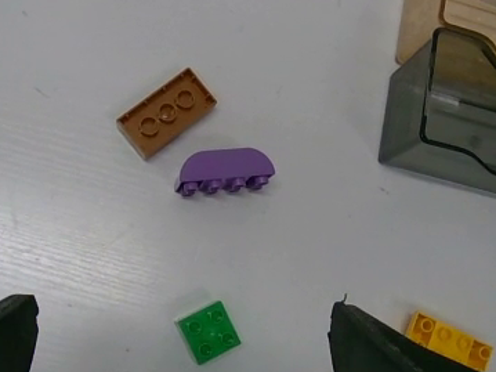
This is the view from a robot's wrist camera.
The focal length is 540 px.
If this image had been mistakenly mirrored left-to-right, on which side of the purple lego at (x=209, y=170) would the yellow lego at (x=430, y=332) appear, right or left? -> Left
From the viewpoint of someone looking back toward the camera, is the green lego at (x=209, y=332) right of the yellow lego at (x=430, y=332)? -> Yes
